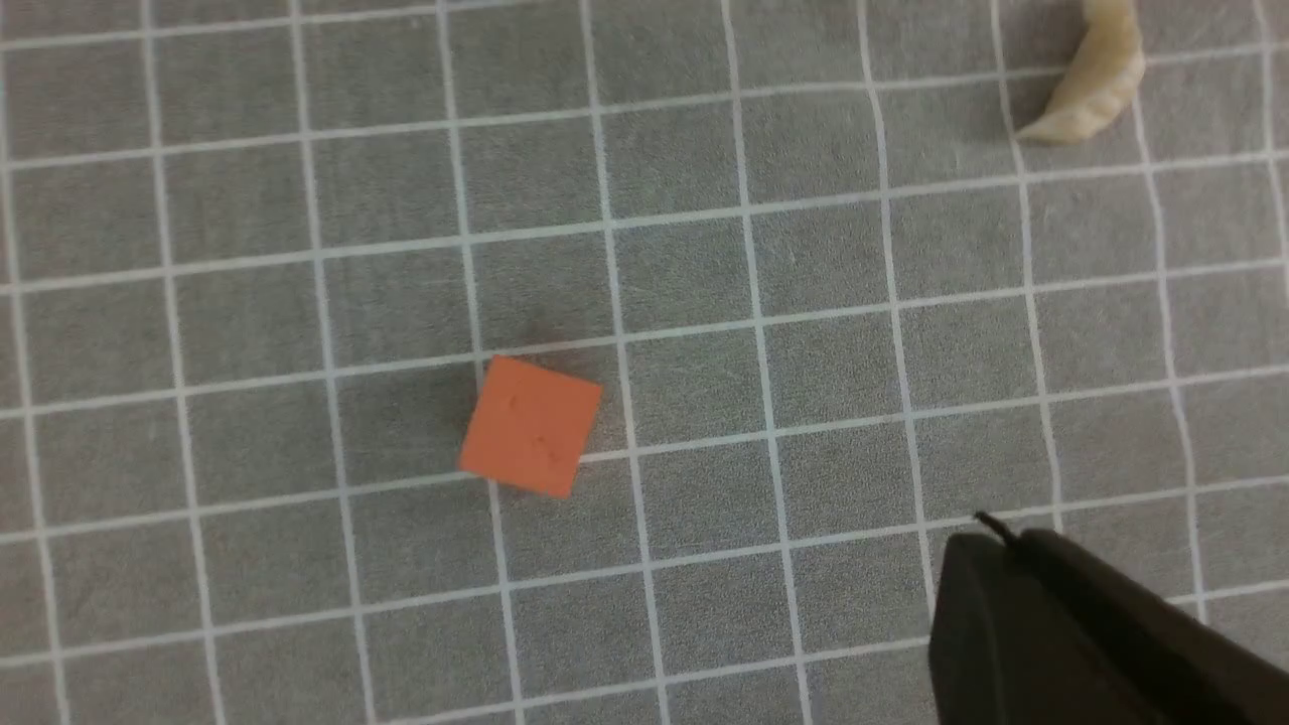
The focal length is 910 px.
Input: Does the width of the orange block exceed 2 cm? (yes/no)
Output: yes
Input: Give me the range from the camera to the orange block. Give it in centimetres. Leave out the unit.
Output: 27.7
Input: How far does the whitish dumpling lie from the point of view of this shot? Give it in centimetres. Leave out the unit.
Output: 31.7
